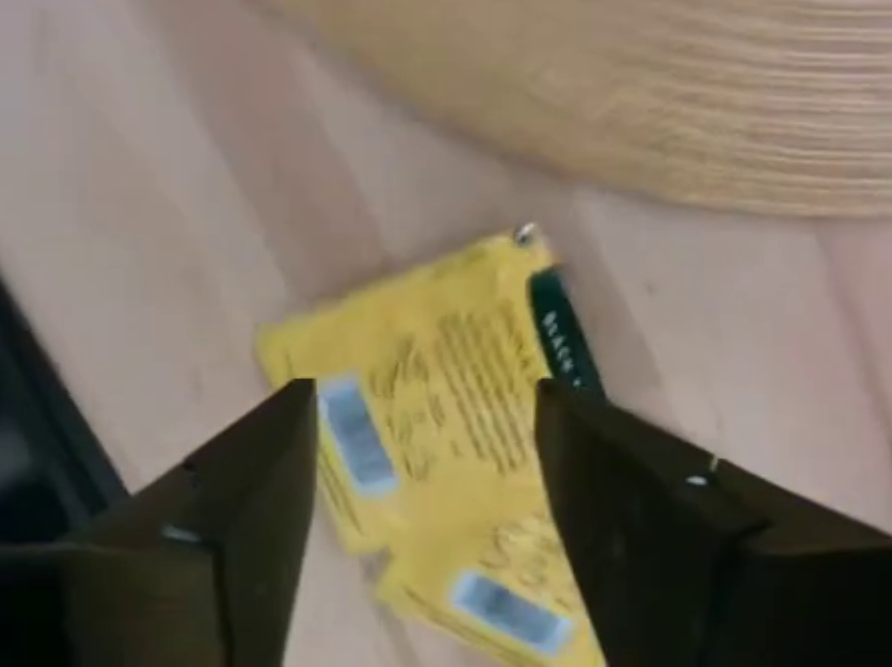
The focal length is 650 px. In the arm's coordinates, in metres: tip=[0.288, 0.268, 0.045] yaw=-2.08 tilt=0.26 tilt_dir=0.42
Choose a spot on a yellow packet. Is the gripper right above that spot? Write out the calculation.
Yellow packet: pixel (427, 353)
Going straight down, the gripper lands at: (458, 352)
Error right in the picture ≈ -0.008 m
Error up in the picture ≈ -0.001 m
Picture right, in the arm's axes = (cos(yaw), sin(yaw)) = (cos(-2.08), sin(-2.08)) = (-0.487, -0.873)
Picture up, in the arm's axes = (-sin(yaw), cos(yaw)) = (0.873, -0.487)
Move = error right · picture right + error up · picture up = -0.008 · (-0.487, -0.873) + (-0.001) · (0.873, -0.487) = (0.003, 0.007) m
New position = tip + move = (0.288, 0.268) + (0.003, 0.007) = (0.291, 0.275) m
Distance to move = √(0.003² + 0.007²) = 0.008 m
Lined up (within 0.02 m)? 0.008 < 0.02, so yes
